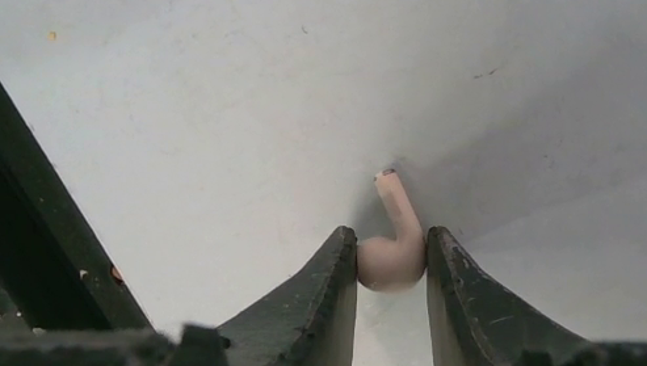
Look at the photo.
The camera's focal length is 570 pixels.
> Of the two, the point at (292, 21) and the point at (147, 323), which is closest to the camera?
point at (292, 21)
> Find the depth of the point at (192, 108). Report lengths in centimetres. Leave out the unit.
15.6
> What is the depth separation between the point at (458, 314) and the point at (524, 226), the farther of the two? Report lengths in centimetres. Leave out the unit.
5.4
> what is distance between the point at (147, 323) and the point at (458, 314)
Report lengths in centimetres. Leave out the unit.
13.2
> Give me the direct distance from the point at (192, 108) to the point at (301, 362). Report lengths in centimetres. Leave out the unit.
10.0
